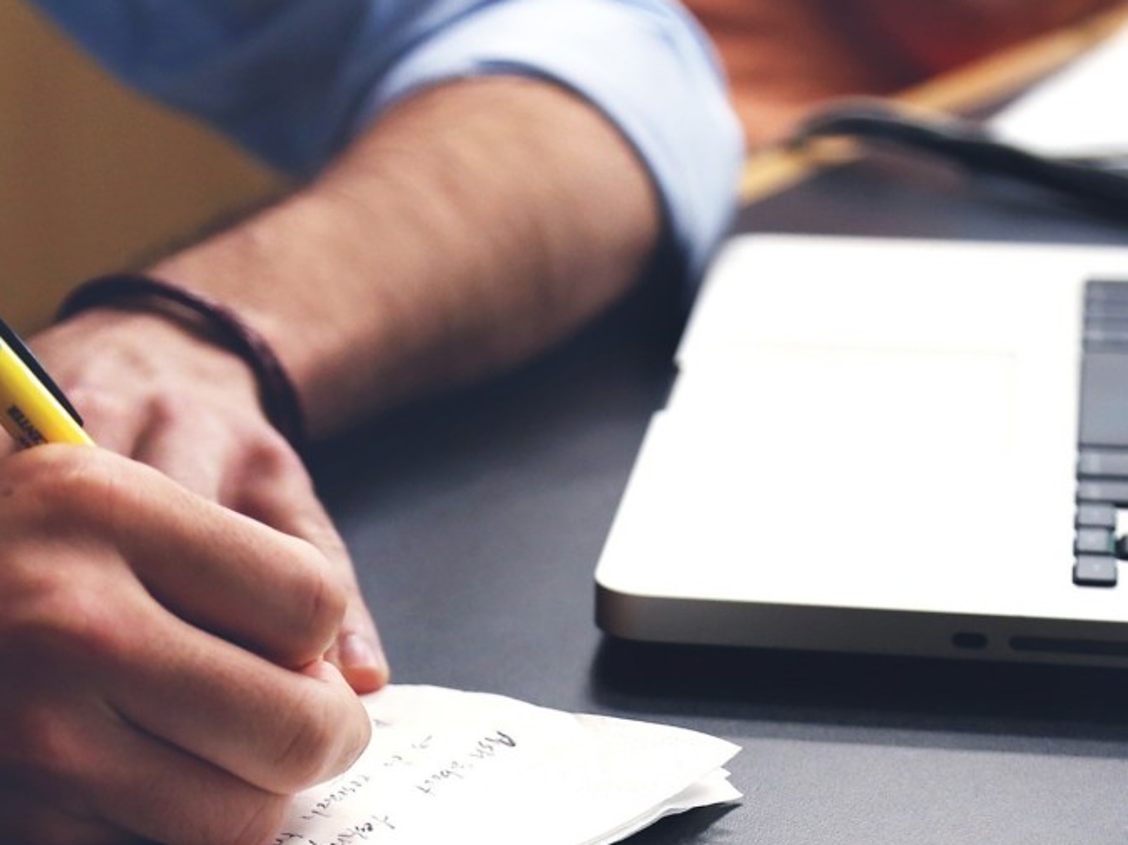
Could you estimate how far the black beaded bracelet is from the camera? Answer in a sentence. The depth is 68.3cm.
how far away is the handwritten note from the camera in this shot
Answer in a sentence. I'd estimate 49.7cm.
